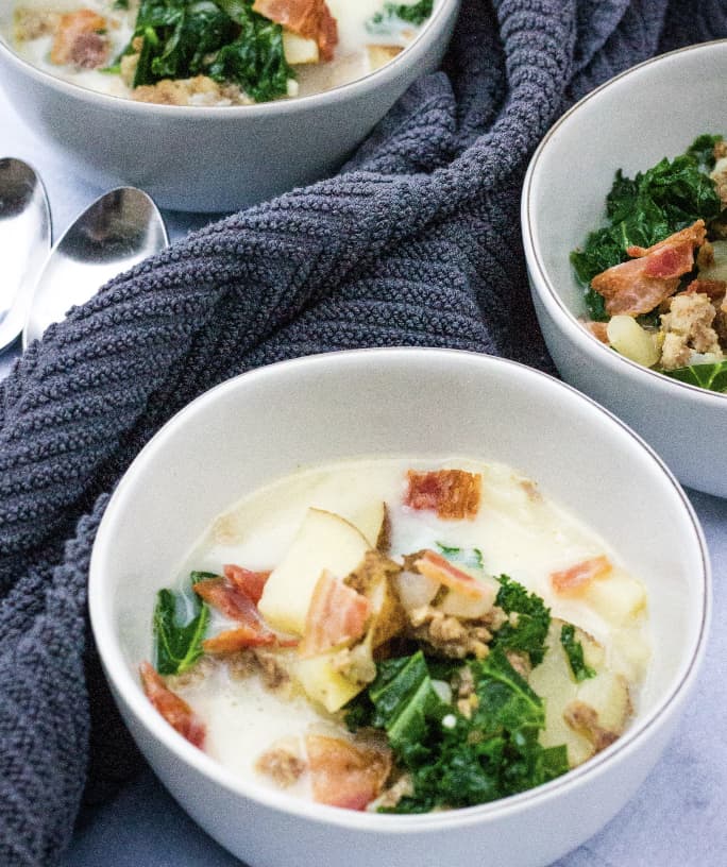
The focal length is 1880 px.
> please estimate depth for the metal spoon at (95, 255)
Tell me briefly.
That's 569 millimeters.
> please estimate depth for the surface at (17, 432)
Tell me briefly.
That's 490 millimeters.
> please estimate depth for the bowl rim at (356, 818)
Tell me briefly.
That's 403 millimeters.
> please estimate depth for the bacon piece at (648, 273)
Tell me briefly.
That's 546 millimeters.
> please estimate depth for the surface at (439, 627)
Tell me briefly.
That's 442 millimeters.
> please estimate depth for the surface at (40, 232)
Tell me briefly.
That's 584 millimeters.
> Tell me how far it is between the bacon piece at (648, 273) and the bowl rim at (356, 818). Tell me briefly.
roughly 210 millimeters
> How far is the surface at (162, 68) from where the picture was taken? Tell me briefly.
Looks like 590 millimeters.
